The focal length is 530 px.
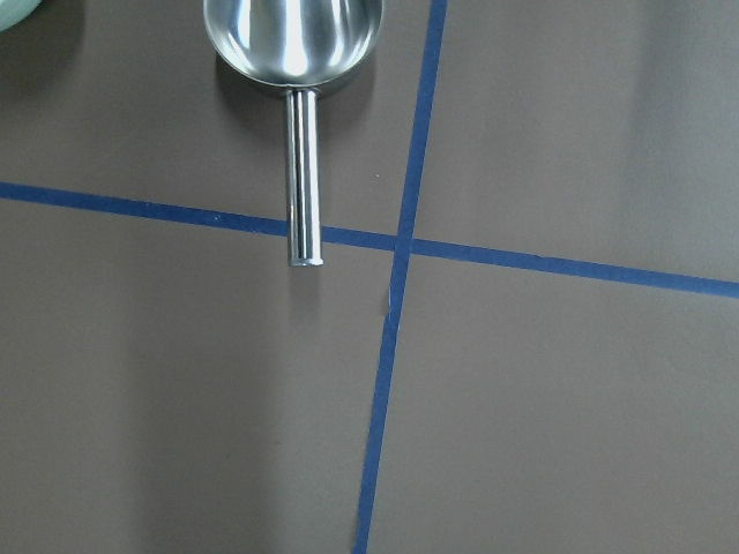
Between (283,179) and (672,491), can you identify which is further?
(672,491)

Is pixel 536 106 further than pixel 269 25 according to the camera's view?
Yes

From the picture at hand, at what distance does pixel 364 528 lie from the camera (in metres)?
0.352

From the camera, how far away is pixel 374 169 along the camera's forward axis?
335mm

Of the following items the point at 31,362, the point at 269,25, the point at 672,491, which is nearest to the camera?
the point at 269,25

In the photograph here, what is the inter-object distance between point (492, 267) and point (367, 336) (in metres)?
0.092

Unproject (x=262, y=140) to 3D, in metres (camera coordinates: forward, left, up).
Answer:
(0.330, 0.067, 0.084)

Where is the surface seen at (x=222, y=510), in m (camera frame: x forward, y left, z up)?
(0.347, 0.097, -0.153)

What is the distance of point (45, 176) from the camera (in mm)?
326

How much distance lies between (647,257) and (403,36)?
0.692 ft

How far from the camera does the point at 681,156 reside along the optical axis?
0.344m

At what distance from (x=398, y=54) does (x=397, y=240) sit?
4.52 inches

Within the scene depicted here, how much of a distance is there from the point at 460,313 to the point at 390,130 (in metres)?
0.124

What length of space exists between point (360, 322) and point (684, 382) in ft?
0.721

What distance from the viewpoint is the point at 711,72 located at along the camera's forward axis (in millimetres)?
341

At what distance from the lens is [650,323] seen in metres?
0.351

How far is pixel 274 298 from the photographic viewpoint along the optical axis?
1.110ft

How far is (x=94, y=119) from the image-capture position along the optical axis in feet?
1.066

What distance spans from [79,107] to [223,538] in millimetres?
287

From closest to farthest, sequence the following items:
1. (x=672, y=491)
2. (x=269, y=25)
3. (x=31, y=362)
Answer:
1. (x=269, y=25)
2. (x=31, y=362)
3. (x=672, y=491)

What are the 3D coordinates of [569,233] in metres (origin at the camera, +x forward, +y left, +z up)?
(0.344, -0.128, 0.027)

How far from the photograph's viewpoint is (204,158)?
12.98 inches

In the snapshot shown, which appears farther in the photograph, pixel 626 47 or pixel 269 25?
pixel 626 47
